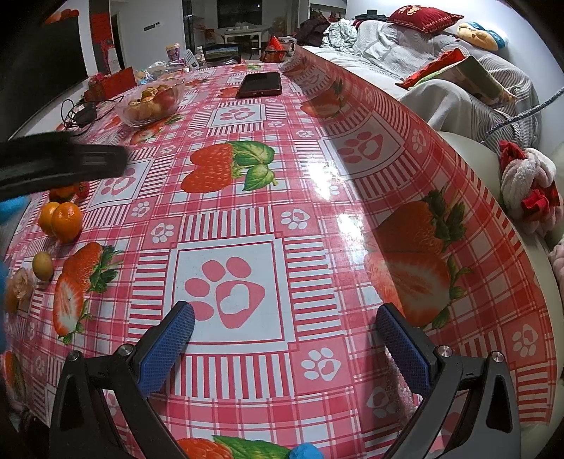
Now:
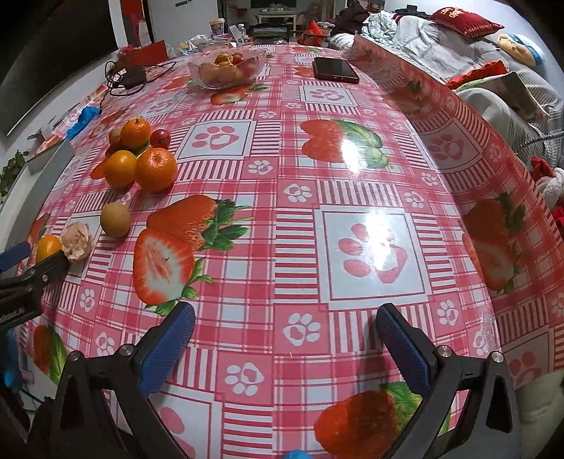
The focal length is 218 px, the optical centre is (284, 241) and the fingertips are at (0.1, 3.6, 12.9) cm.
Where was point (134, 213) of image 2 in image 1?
[57, 259]
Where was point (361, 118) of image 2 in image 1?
[262, 133]
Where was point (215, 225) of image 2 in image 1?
[98, 270]
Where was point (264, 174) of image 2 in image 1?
[142, 216]
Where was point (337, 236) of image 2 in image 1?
[186, 276]
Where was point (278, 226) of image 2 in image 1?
[138, 268]
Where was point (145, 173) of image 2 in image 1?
[57, 227]
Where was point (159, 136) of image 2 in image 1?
[79, 185]
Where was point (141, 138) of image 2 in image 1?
[68, 189]
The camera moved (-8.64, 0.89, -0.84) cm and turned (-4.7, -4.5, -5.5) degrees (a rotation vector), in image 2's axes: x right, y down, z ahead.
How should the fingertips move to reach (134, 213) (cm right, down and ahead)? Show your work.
Match in image 1: (57, 259)
Lens distortion: too large to triangulate
Estimated depth ≈ 14.6 cm
Right of the camera ≈ -12.2 cm
Down from the camera ≈ -2.3 cm
From the fingertips = (right, down, depth) - fingertips = (-12.2, -2.3, 14.6) - (0.1, 3.6, 12.9) = (-12.3, -5.9, 1.7) cm
Between the fingers? no
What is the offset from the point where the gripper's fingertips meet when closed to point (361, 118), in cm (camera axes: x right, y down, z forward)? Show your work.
Match in image 1: (262, 133)
Lens distortion: too large to triangulate
Estimated depth ≈ 21.7 cm
Right of the camera ≈ 9.1 cm
Down from the camera ≈ -14.6 cm
From the fingertips = (right, down, depth) - fingertips = (9.1, -14.6, 21.7) - (0.1, 3.6, 12.9) = (9.0, -18.2, 8.8) cm
Between the fingers? no
